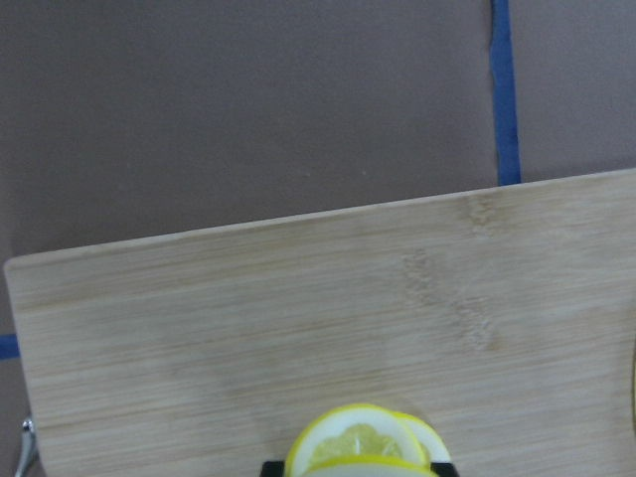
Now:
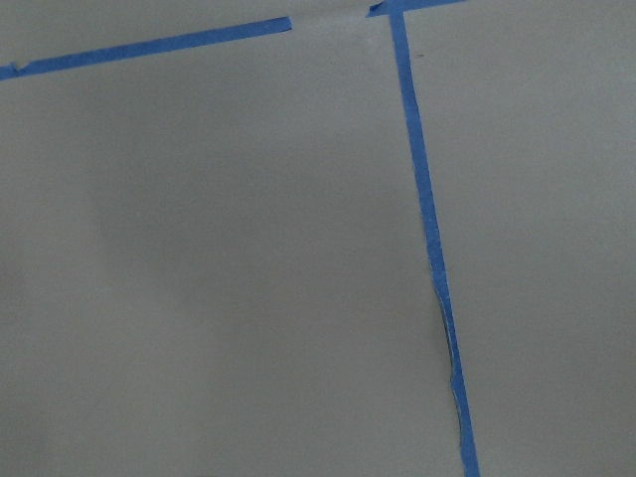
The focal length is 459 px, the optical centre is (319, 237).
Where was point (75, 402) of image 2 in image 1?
out of view
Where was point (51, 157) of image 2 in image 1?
out of view
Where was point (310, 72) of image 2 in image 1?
out of view
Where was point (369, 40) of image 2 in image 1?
out of view
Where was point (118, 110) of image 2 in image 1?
out of view
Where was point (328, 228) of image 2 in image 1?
out of view
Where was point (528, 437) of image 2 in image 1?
[584, 49]
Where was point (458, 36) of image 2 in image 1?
out of view
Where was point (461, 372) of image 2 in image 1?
out of view
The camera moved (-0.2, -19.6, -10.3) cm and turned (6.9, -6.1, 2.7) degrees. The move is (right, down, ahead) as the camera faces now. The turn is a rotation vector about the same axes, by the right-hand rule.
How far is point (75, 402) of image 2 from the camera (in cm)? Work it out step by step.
Same point in image 1: out of view, so can't triangulate
Estimated depth ≈ 31.0 cm
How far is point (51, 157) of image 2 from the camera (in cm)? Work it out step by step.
Same point in image 1: out of view, so can't triangulate
Estimated depth ≈ 31.8 cm
